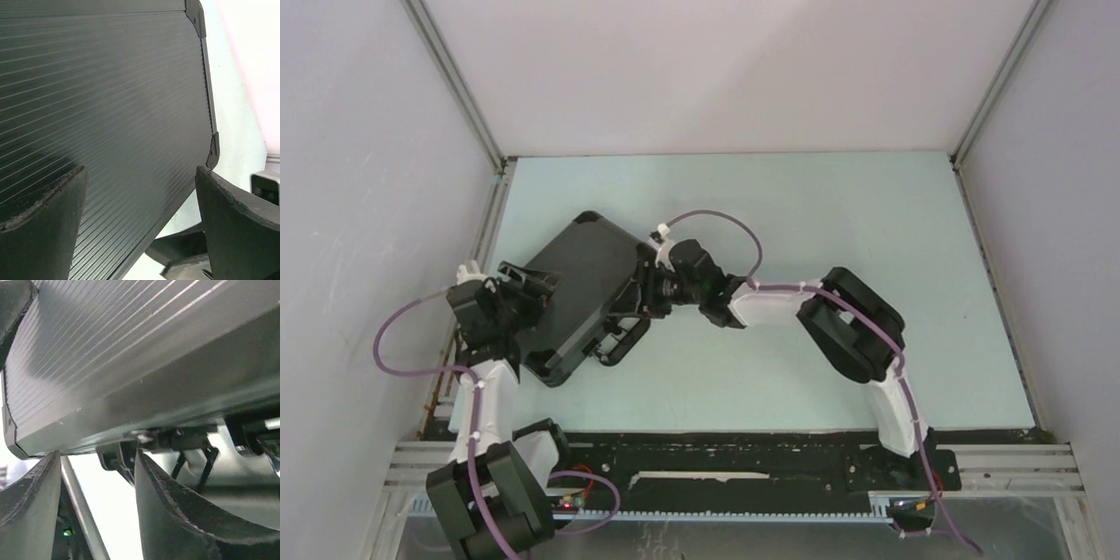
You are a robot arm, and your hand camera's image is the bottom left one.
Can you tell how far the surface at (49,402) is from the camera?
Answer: approximately 18.2 cm
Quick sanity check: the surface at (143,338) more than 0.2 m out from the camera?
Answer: no
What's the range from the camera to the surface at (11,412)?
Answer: approximately 25.7 cm
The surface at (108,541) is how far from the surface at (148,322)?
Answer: approximately 27.4 cm
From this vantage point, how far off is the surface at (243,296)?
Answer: approximately 7.7 cm
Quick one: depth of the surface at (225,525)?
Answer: approximately 7.0 cm
